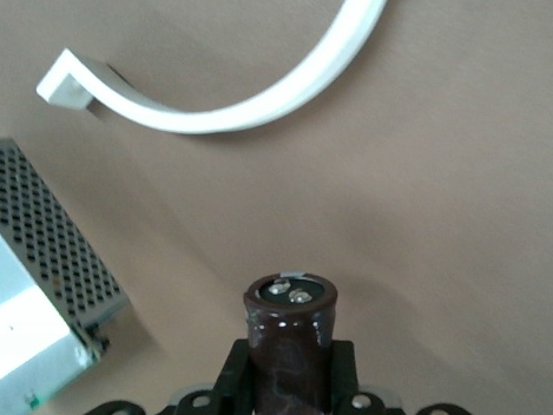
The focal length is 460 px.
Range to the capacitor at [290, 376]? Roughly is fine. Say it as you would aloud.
fourteen centimetres
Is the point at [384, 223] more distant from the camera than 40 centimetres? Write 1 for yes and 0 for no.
0
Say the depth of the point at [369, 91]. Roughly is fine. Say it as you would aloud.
eighteen centimetres
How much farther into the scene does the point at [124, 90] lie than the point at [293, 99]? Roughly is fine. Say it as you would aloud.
four centimetres
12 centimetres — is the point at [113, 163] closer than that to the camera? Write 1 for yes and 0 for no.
0
